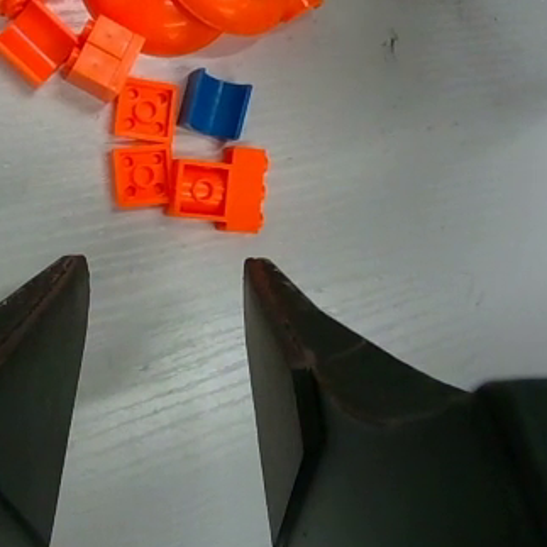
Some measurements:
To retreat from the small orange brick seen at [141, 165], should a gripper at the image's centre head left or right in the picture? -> Right.
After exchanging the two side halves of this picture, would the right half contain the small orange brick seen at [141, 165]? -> Yes.
